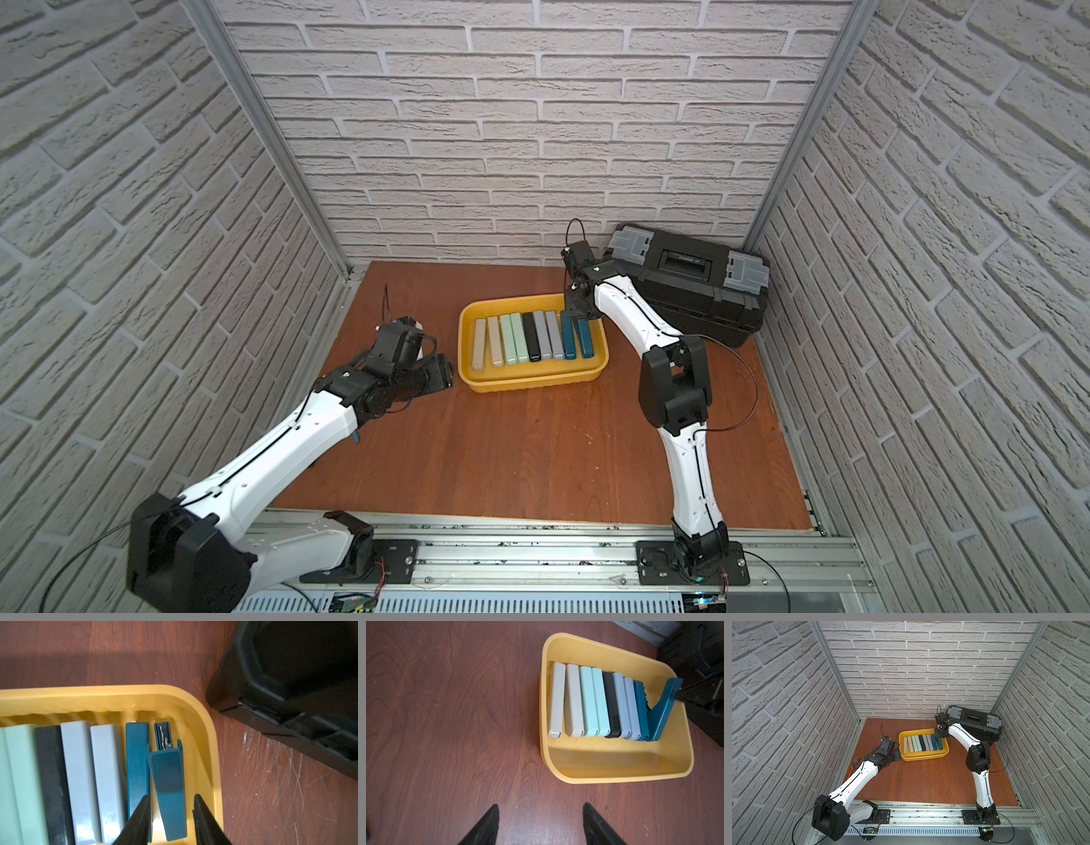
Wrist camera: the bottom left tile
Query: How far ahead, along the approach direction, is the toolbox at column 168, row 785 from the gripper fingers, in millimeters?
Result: Roughly 23 mm.
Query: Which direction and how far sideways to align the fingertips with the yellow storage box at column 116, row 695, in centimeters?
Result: That's 5 cm to the left.
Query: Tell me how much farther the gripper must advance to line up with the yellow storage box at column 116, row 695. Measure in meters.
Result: About 0.05 m.
